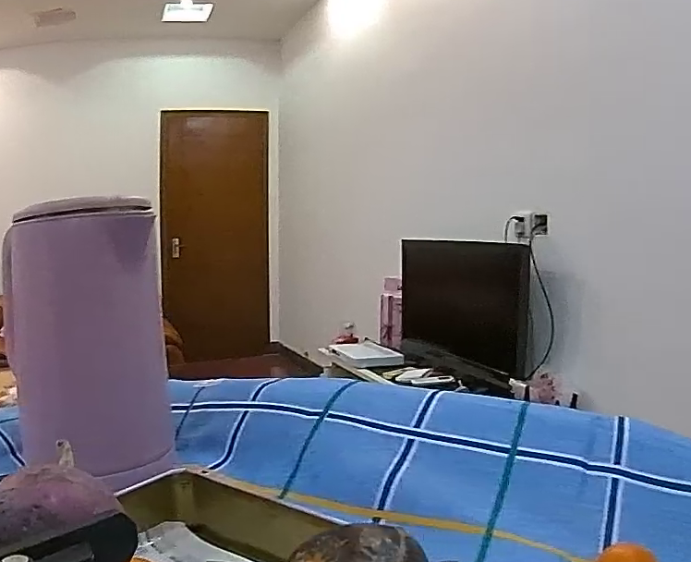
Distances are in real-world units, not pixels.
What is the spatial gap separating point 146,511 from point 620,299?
1555 millimetres

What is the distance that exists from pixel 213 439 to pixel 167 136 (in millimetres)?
4275

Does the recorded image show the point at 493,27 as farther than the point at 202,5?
No

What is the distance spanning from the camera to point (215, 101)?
447.0 cm

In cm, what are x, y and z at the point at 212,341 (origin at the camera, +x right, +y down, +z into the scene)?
(-107.0, 47.0, 450.5)

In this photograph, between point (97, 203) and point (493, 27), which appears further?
point (493, 27)

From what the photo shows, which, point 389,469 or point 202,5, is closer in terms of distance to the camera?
point 389,469

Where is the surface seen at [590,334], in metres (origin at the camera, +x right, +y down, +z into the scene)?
(0.762, 0.133, 1.654)

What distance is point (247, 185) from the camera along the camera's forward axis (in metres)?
4.574

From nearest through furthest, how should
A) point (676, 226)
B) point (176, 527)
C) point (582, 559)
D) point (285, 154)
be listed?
point (582, 559) → point (176, 527) → point (676, 226) → point (285, 154)

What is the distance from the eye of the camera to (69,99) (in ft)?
13.160

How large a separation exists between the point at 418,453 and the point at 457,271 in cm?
174.6

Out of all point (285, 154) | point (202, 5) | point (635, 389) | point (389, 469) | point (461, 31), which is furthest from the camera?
point (285, 154)

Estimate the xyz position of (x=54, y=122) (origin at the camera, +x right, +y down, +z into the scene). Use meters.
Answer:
(-2.218, -1.380, 3.970)

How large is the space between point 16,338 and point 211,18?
4.324 meters

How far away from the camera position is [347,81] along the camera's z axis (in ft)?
10.988

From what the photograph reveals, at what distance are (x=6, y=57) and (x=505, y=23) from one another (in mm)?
3828

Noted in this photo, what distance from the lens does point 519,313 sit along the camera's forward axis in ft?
5.868

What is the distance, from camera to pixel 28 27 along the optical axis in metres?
3.601

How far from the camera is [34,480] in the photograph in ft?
0.486

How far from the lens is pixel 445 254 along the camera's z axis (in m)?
2.166

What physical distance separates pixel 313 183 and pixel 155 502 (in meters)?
3.667

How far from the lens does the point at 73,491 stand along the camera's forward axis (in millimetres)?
149
